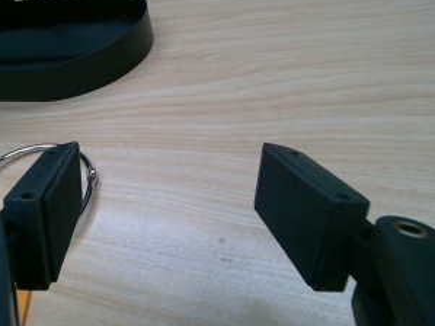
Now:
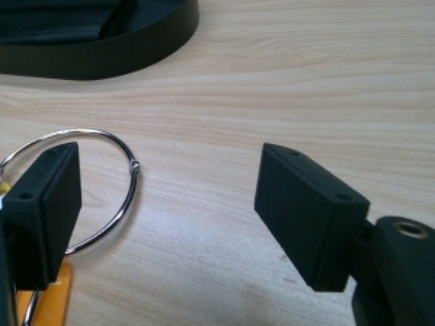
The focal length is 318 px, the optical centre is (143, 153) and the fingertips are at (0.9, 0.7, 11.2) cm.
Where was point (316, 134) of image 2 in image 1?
[252, 133]
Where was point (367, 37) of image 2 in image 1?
[297, 47]
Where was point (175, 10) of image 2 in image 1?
[131, 31]
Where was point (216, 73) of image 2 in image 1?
[167, 87]
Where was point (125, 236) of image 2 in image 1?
[83, 236]
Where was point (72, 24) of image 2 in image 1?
[36, 50]
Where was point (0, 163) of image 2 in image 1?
out of view
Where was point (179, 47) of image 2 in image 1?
[136, 65]
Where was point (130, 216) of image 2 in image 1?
[87, 217]
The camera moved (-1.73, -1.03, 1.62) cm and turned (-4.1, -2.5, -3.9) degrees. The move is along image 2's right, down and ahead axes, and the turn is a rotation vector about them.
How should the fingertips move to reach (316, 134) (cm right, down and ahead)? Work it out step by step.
Same point in image 1: (252, 133)
Lens distortion: small
With the camera's turn undone = (252, 133) rotated by (4.1, 2.5, 3.9) degrees = (270, 118)
Shift in x = 270 - 316 = -46 px
Pixels from centre = 270 - 143 = 127 px
Depth = (focal length * move right - pixels from centre * move ahead) / shift = (318 * (-1.73) - 127 * 1.62) / (-46) = (-550.14 - 205.74) / (-46) = -755.88 / (-46) = 16.4 cm
Right of the camera = (x - centre x) * depth / focal length = (316 - 143) * 16.4 / 318 = 8.9 cm
Down from the camera = (y - centre y) * depth / focal length = (134 - 153) * 16.4 / 318 = -1.0 cm
Offset = (right, down, depth) - fingertips = (8.9, -1.0, 16.4) - (0.9, 0.7, 11.2) = (8.0, -1.7, 5.2) cm
Would the fingertips close on that exact spot? no
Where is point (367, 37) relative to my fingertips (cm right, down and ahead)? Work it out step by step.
Same point in image 1: (297, 47)
Lens distortion: small
With the camera's turn undone = (297, 47) rotated by (4.1, 2.5, 3.9) degrees = (327, 30)
Shift in x = 327 - 367 = -40 px
Pixels from centre = 327 - 143 = 184 px
Depth = (focal length * move right - pixels from centre * move ahead) / shift = (318 * (-1.73) - 184 * 1.62) / (-40) = (-550.14 - 298.08) / (-40) = -848.22 / (-40) = 21.2 cm
Right of the camera ≈ 15.1 cm
Down from the camera ≈ -7.9 cm
Offset = (right, down, depth) - fingertips = (15.1, -7.9, 21.2) - (0.9, 0.7, 11.2) = (14.2, -8.6, 10.0) cm
Would the fingertips close on that exact spot? no
